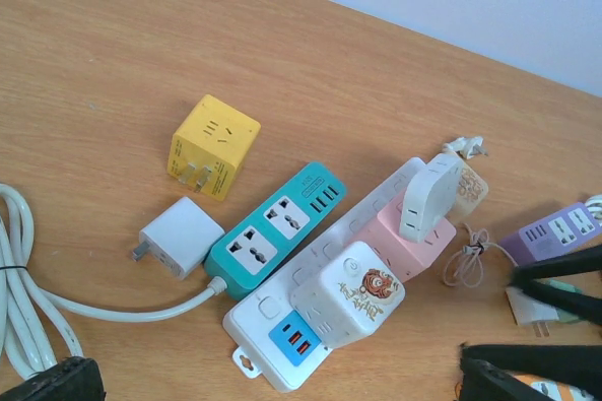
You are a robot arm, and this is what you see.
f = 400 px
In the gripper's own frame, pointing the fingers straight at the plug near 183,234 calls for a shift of 78 millimeters to the left and 64 millimeters down.
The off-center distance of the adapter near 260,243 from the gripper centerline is 16 millimeters to the left.
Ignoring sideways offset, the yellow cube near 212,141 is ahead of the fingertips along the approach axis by 263 millimeters.
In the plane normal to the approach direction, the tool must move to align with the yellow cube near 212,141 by 56 millimeters to the left and 2 millimeters up.
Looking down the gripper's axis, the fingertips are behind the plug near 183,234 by 220 millimeters.
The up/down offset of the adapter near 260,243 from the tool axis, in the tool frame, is 77 millimeters down.
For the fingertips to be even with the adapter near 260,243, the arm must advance 232 millimeters.
